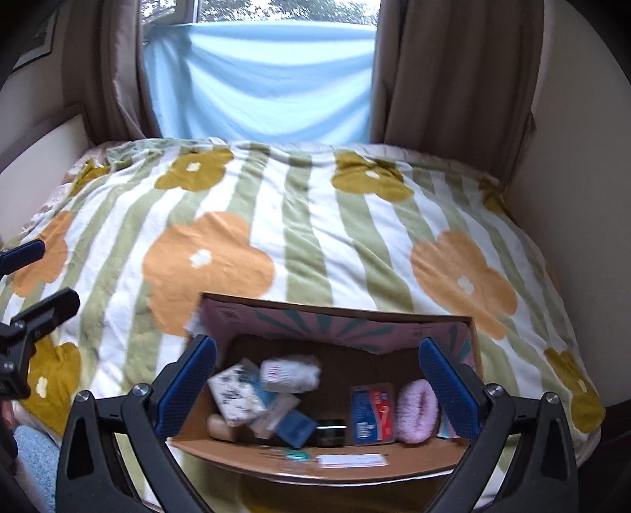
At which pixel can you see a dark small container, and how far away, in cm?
(330, 432), 23.0 cm

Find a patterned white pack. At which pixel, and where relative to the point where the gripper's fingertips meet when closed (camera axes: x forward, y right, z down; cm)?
(237, 395), offset (10.3, -8.7, 10.1)

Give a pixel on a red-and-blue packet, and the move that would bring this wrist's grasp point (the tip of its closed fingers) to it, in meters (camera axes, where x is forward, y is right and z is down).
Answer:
(373, 414), offset (0.114, 0.067, 0.134)

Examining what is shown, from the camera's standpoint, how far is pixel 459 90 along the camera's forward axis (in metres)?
0.639

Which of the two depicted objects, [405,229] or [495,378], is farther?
[405,229]

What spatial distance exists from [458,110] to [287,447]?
1.173 metres

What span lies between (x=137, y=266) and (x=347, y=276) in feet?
1.364

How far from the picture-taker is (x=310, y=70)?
781mm

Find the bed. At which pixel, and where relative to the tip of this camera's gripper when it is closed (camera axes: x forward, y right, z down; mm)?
[316,221], offset (412, 1, -146)

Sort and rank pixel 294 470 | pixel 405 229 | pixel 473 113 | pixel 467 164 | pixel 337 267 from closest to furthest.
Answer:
pixel 294 470 → pixel 337 267 → pixel 405 229 → pixel 473 113 → pixel 467 164

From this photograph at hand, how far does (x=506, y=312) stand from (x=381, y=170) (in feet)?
1.854

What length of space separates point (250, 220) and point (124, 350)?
36.7 centimetres

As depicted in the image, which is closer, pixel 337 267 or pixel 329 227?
pixel 337 267

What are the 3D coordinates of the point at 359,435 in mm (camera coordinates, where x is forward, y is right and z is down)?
(232, 52, 192)

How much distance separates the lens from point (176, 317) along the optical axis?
34.6cm

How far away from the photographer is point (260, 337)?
0.315 metres

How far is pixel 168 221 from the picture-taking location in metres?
0.473

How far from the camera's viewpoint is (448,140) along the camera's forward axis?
0.823 meters

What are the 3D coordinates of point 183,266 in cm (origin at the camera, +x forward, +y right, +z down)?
(39.9, -24.1, -0.7)

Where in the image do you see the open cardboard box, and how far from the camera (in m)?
(335, 462), 0.182 m

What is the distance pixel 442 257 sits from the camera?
1.580ft

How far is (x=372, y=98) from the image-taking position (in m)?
0.785
